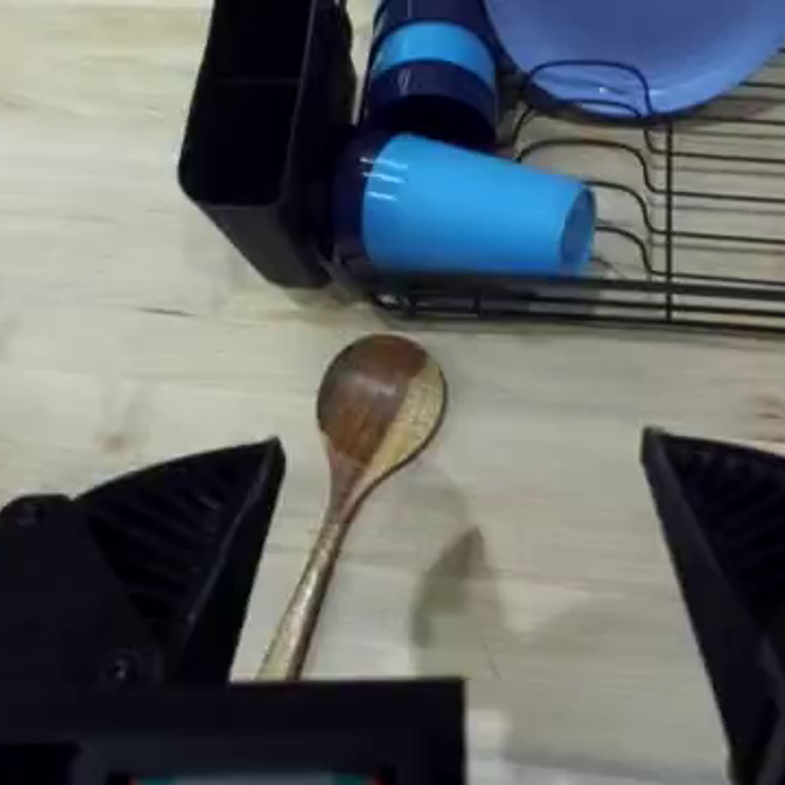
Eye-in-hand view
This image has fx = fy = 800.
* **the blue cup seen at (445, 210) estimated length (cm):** 13
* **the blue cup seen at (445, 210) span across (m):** 0.06
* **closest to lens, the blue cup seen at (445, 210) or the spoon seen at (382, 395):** blue cup
